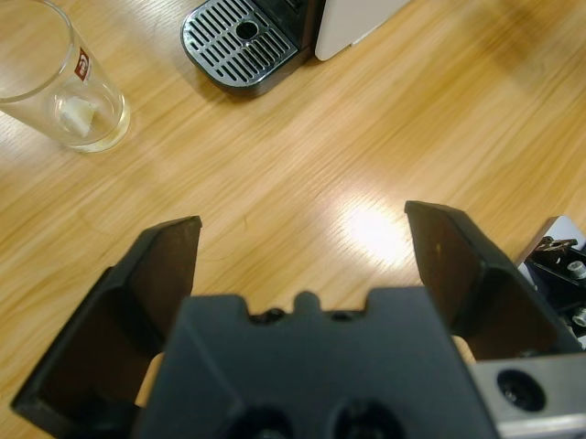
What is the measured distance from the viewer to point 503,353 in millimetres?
72

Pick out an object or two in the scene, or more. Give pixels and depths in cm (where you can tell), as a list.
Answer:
- drip tray [243,47]: 22.8 cm
- glass [59,87]

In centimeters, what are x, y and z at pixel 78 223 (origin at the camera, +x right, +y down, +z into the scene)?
(-18.0, -1.1, 22.0)

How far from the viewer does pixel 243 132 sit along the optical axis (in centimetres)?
24.6

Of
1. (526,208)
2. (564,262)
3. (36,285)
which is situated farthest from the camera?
(526,208)

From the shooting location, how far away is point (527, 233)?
10.74 inches

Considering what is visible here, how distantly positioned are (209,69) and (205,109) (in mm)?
33

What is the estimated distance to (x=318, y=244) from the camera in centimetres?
24.4

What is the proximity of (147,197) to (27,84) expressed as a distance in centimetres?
12.1

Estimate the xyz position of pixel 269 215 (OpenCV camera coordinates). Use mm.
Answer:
(-26, -19, 241)

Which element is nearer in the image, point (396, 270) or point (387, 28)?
point (396, 270)

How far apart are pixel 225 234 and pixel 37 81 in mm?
192

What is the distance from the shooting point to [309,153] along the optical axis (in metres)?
0.25

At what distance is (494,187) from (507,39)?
0.578 feet

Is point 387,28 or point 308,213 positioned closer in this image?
point 308,213

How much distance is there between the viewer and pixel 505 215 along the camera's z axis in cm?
27.1

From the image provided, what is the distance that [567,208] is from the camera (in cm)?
28.2

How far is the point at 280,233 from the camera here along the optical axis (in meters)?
0.24
